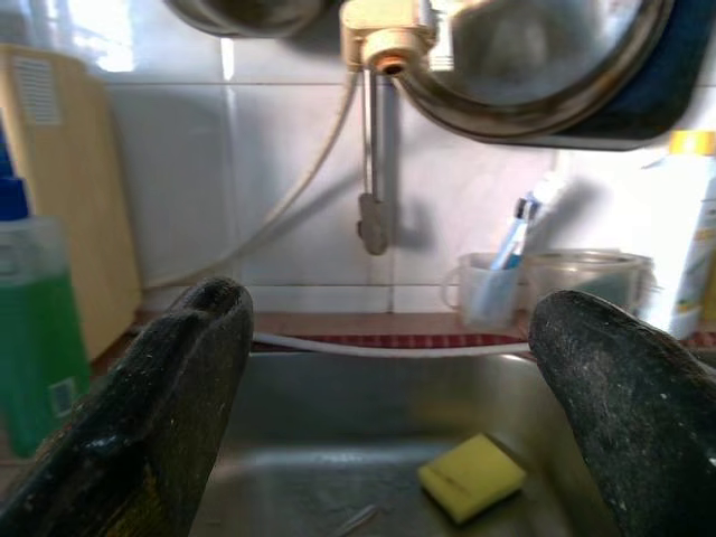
(1) How far off is the sponge at <472, 477> from whoever took this picture? I need it in meters.
Solution: Roughly 0.48 metres.
(2) So how far away from us is the point at <501, 141> in this picture? I need it in meters.
Solution: Its depth is about 0.50 metres.
(3) Q: distance between the point at <602, 422> and the sponge at <472, 477>? I need it in meters.
Solution: I get 0.46 metres.
(4) distance from camera to the point at <602, 422>? I need it in meters.
Solution: Roughly 0.08 metres.
(5) please estimate depth for the point at <435, 159>
I need it in meters.
Solution: Around 0.52 metres.
(6) Judging from the image, how far is the point at <689, 200> from the point at <472, 514>? I need it in meters.
Solution: Close to 0.38 metres.
(7) What is the depth value of the point at <563, 142>? I need it in meters.
Solution: Around 0.51 metres.
